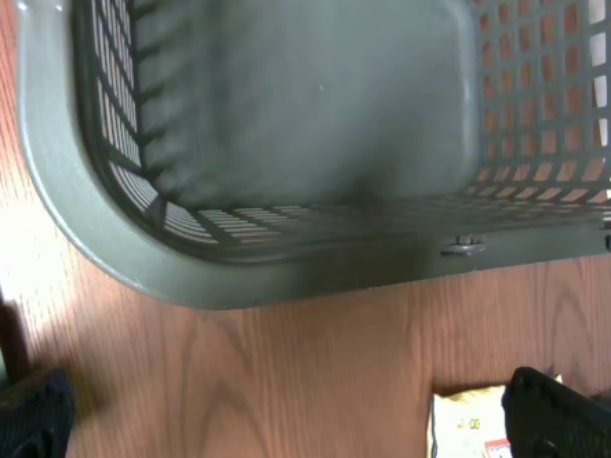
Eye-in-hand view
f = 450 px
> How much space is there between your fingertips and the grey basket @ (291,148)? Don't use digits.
thirty-five centimetres
